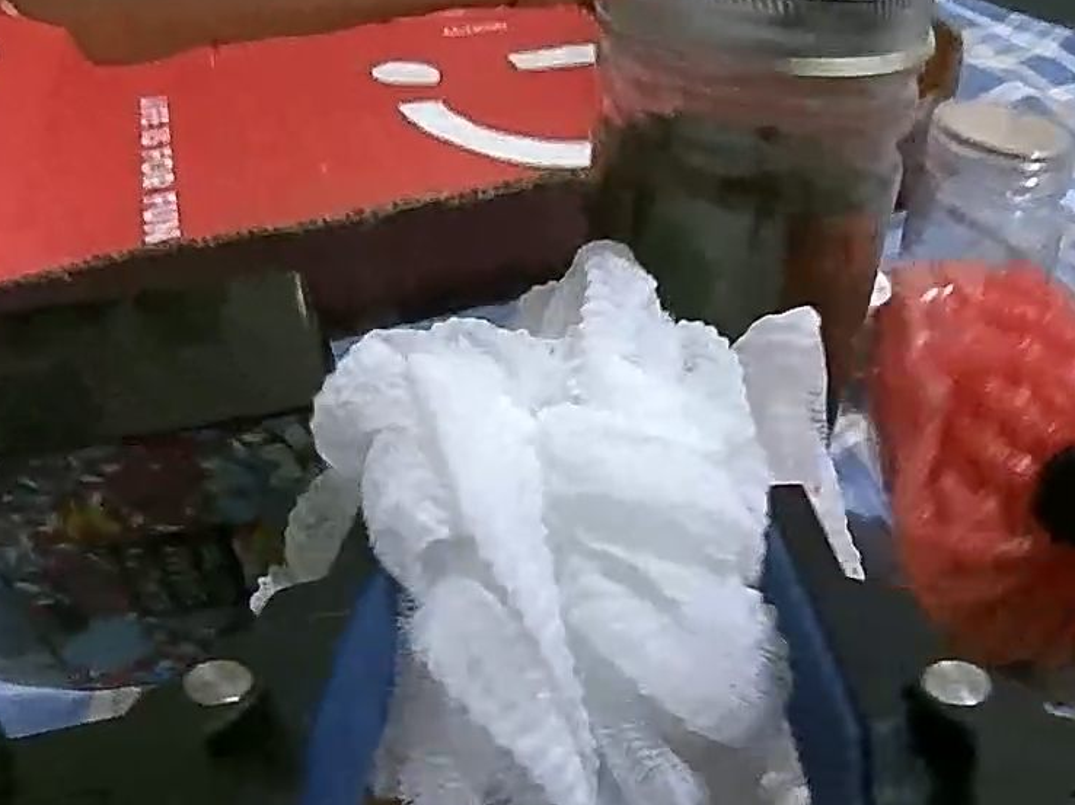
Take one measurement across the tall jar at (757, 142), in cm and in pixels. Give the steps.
True span ≈ 5.1 cm
Edges: (602, 105), (897, 177)
Span in pixels = √((897 − 602)² + (177 − 105)²) = 304 px
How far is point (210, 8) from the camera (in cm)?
41.9
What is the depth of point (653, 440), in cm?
10.6
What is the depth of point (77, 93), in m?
0.36
